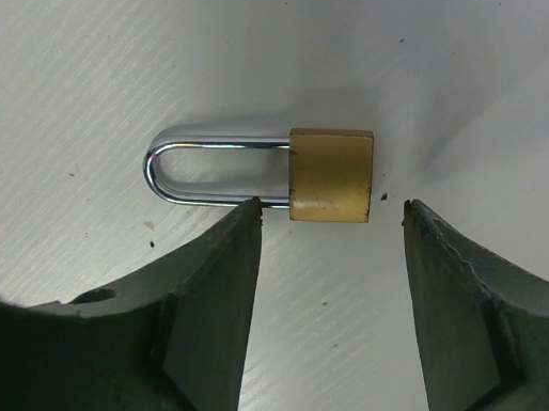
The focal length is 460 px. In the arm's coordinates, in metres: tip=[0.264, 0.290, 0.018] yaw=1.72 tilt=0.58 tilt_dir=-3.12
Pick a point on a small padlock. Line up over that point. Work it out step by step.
Small padlock: at (330, 154)
Where the gripper would land: (331, 208)
Error right in the picture ≈ 0.000 m
Error up in the picture ≈ 0.018 m
Picture right, in the arm's axes = (cos(yaw), sin(yaw)) = (cos(1.72), sin(1.72)) = (-0.149, 0.989)
Picture up, in the arm's axes = (-sin(yaw), cos(yaw)) = (-0.989, -0.149)
Move = error right × picture right + error up × picture up = 0.000 × (-0.149, 0.989) + 0.018 × (-0.989, -0.149) = (-0.018, -0.003) m
Target = tip + move = (0.264, 0.290) + (-0.018, -0.003) = (0.246, 0.287) m
Distance to move = √((-0.018)² + (-0.003)²) = 0.018 m
Already lined up (within 0.02 m)? 0.018 < 0.02, so yes
